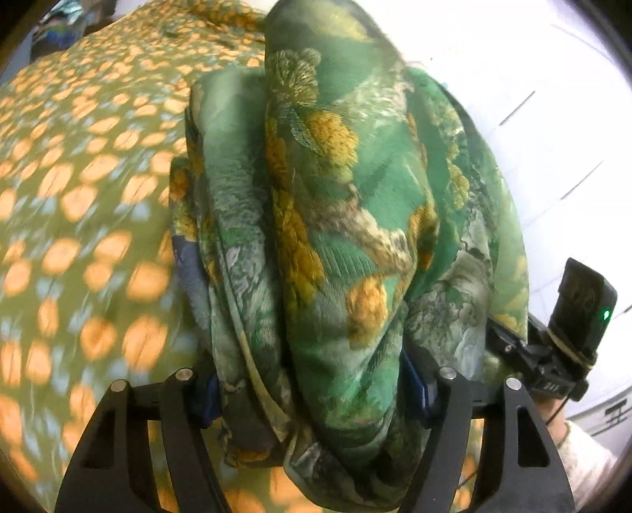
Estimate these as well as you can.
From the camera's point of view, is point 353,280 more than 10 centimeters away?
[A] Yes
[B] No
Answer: B
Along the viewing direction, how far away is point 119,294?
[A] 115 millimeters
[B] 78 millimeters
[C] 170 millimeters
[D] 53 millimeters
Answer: C
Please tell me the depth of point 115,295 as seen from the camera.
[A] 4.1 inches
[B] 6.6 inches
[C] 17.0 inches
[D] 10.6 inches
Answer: B
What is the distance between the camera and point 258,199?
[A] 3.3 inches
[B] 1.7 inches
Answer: A
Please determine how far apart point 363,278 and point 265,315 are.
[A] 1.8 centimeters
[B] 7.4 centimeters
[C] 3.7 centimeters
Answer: C
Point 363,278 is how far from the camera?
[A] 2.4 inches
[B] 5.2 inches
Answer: A
